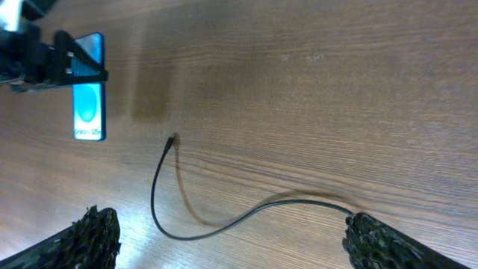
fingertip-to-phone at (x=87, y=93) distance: 36.2 cm.
